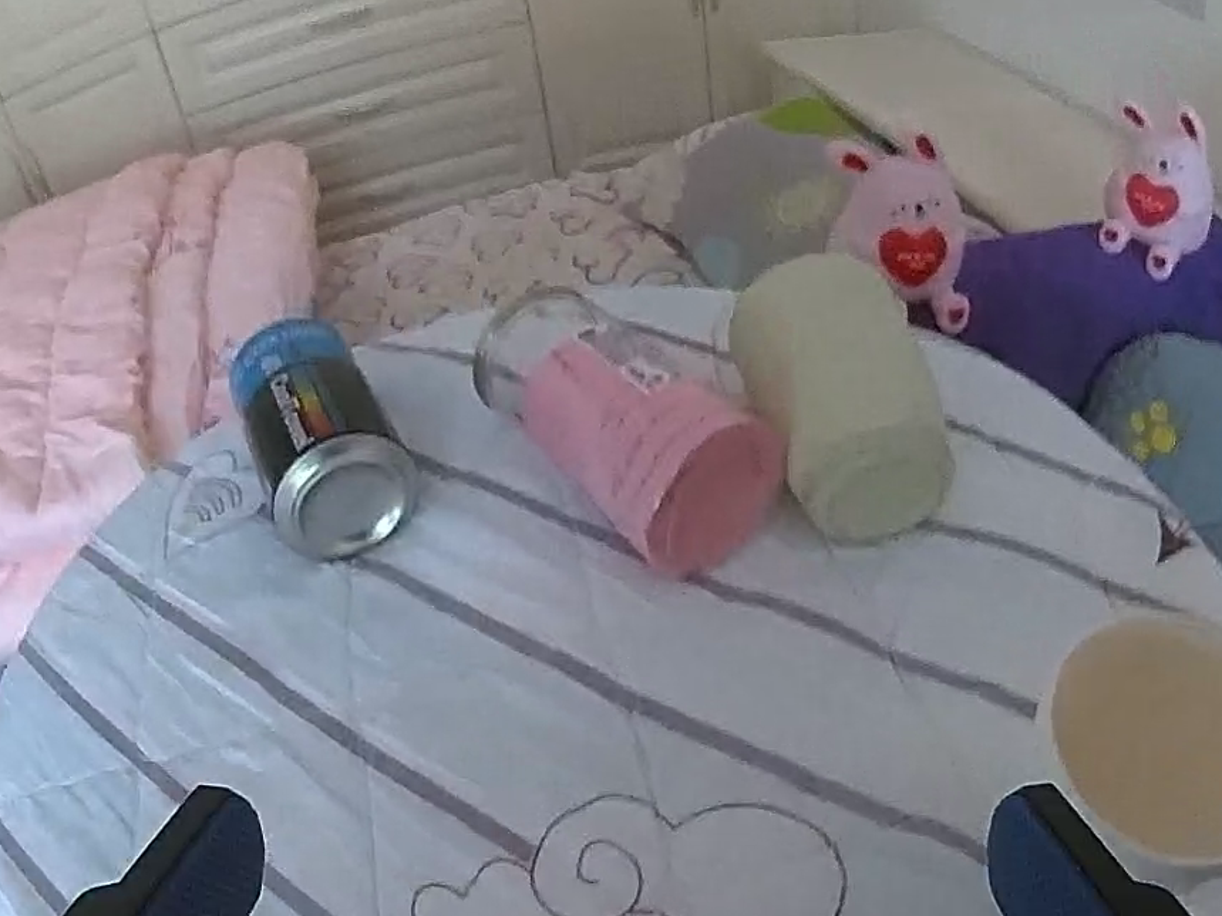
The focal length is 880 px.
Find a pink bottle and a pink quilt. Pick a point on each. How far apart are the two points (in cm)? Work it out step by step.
Pink bottle: pixel (657, 448), depth ≈ 30.2 cm
Pink quilt: pixel (10, 384), depth ≈ 82.4 cm
Offset in the image plane ≈ 72.9 cm
Depth offset = 82.4 - 30.2 = 52.2 cm
Total distance = √(offset in the image plane² + depth offset²) = √(72.9² + 52.2²) = 89.7 cm
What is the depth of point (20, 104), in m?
1.40
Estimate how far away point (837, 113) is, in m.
1.26
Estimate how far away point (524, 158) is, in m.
1.86
